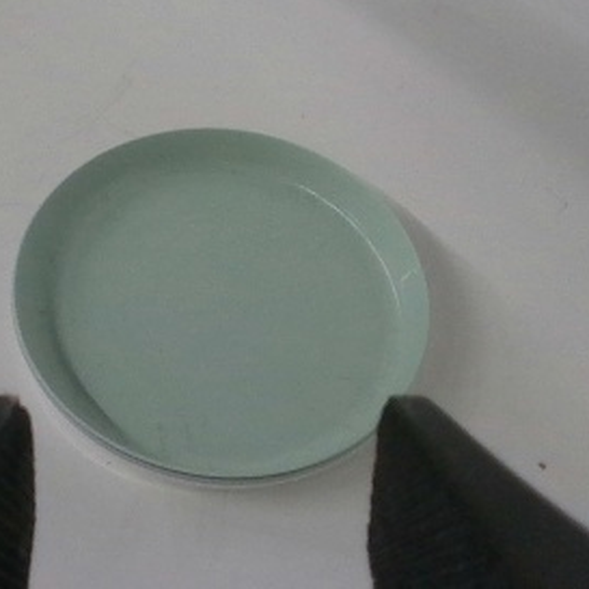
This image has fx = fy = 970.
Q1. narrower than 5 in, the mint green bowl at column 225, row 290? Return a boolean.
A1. False

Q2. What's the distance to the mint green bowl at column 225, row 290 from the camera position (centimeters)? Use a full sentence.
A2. The distance between the lens and the mint green bowl at column 225, row 290 is 46.4 cm.

